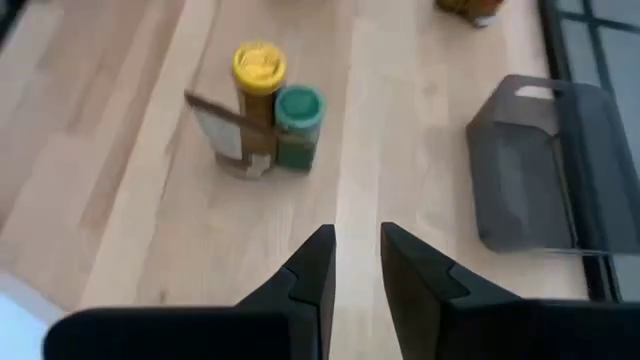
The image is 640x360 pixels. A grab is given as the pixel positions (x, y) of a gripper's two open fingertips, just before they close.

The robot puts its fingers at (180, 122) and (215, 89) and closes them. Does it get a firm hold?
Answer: No

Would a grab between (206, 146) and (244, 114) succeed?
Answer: Yes

